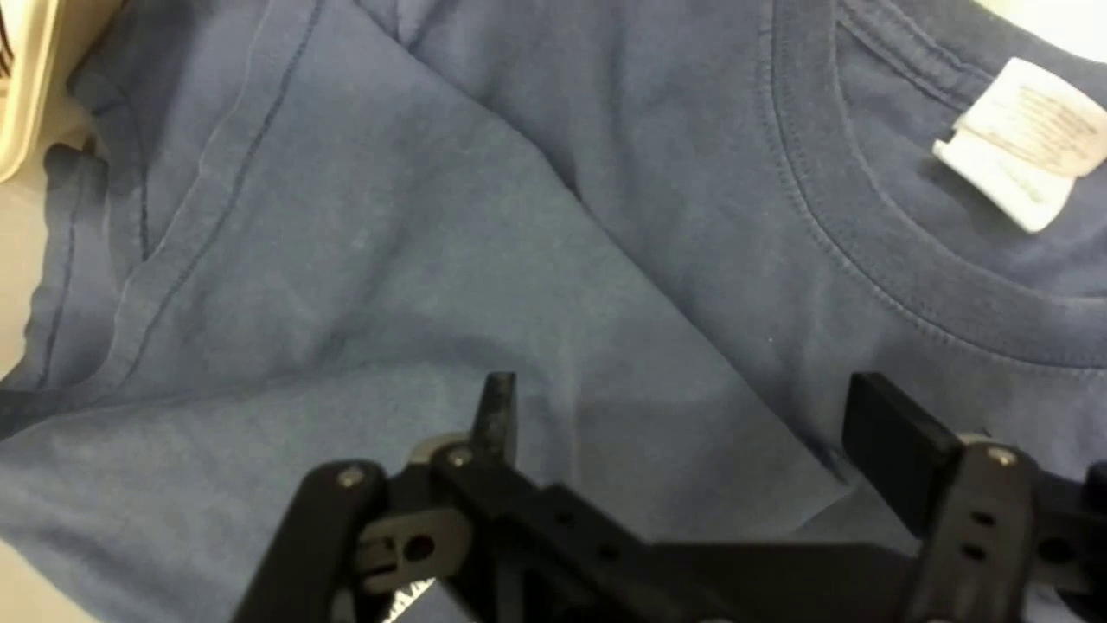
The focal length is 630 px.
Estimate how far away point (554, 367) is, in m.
0.216
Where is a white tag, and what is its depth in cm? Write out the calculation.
Position in the image: (1027, 144)
Opposite edges: (980, 97), (1074, 179)
Span in the image = √((1074 - 980)² + (179 - 97)²) = 125 px
True span ≈ 3.2 cm
Distance = focal length · true span / span in the image = 630 · 3.2 / 125 = 16.1 cm
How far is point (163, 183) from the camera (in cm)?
25.2
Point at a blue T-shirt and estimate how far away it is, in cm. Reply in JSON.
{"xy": [612, 197], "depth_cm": 20.2}
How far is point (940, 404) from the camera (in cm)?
18.1
